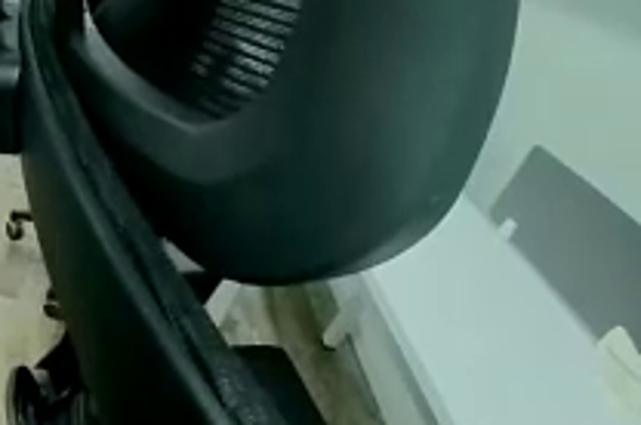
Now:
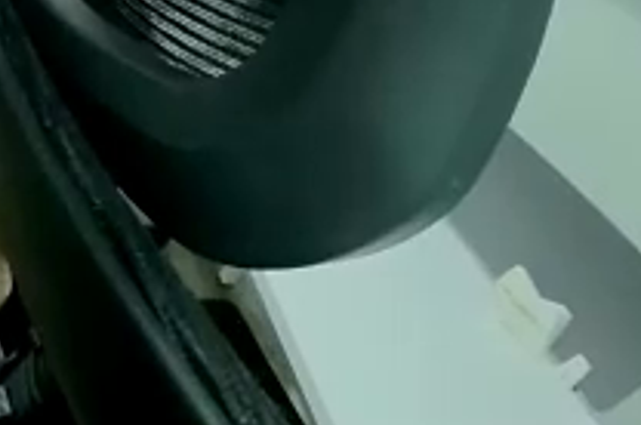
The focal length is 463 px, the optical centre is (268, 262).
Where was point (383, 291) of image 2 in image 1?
[500, 347]
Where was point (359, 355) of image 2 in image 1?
[486, 400]
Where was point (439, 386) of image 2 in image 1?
out of view
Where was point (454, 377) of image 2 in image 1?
[566, 424]
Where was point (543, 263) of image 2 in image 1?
out of view
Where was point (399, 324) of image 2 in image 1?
[516, 377]
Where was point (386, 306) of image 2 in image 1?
[504, 361]
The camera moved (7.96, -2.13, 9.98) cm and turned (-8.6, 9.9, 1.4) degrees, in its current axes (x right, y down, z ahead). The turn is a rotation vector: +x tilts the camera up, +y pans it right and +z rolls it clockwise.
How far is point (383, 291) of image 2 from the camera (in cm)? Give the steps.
Same point in image 1: (500, 347)
Lens distortion: too large to triangulate
Depth by eye ≈ 65.7 cm
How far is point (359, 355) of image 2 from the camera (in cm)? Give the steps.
Same point in image 1: (486, 400)
Lens distortion: too large to triangulate
Depth by eye ≈ 51.9 cm
